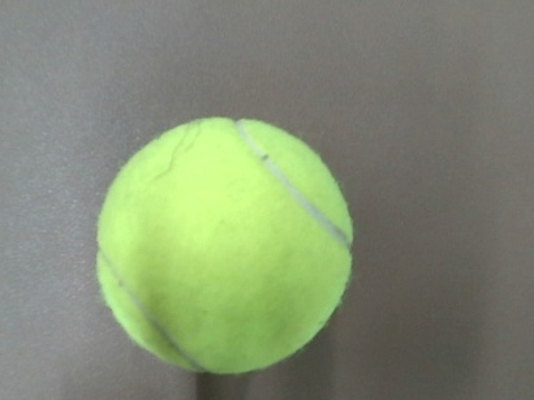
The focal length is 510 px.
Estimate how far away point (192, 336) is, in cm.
11.6
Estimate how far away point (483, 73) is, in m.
0.166
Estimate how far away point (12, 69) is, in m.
0.153
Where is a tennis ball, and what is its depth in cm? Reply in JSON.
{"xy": [227, 229], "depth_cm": 11.0}
